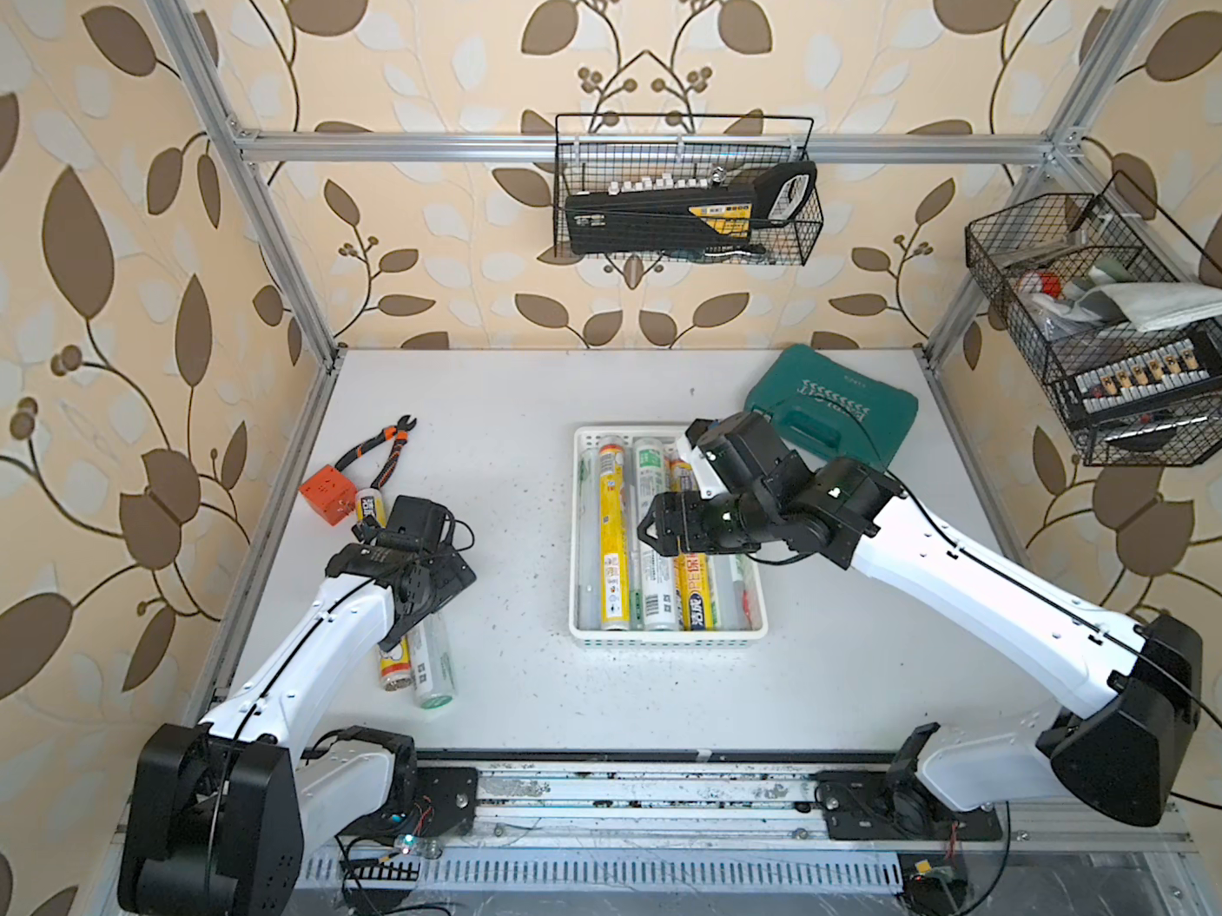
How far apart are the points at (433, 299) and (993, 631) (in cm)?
99.0
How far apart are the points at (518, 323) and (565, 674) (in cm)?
64.1
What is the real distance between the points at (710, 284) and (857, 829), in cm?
82.2
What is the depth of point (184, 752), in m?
0.41
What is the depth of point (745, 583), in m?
0.90
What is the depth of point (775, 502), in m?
0.56
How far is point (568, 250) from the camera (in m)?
0.90
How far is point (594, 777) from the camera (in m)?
0.78
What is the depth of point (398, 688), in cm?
83.2
